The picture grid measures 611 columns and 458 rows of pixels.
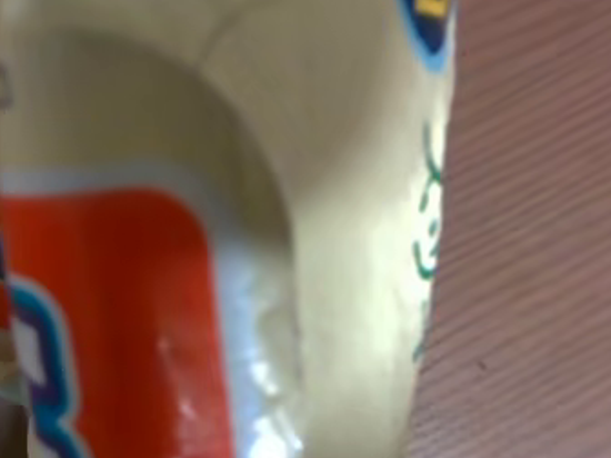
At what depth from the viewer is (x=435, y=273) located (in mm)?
172

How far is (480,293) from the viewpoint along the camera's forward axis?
0.578 feet

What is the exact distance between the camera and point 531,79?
7.06 inches

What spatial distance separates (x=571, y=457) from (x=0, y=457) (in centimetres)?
16.5

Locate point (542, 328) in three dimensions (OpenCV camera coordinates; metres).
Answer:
(0.068, 0.029, 0.183)

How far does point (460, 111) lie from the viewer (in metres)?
0.17

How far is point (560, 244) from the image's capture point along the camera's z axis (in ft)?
0.61

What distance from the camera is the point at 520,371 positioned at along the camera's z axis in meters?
0.18

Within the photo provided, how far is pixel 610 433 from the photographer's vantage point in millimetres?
193

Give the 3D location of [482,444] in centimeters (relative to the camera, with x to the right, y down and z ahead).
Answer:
(5.1, 6.3, 17.8)

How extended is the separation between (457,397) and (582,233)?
61 mm

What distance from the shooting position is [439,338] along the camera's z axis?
172 mm

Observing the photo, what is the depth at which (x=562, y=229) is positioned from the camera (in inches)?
7.27

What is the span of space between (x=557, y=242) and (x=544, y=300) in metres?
0.02

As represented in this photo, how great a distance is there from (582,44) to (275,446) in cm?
16.5

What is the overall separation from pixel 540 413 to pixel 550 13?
0.11 m

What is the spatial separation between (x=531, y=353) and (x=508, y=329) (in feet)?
0.04

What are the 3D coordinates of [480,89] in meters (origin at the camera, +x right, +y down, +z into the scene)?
(0.047, -0.038, 0.175)
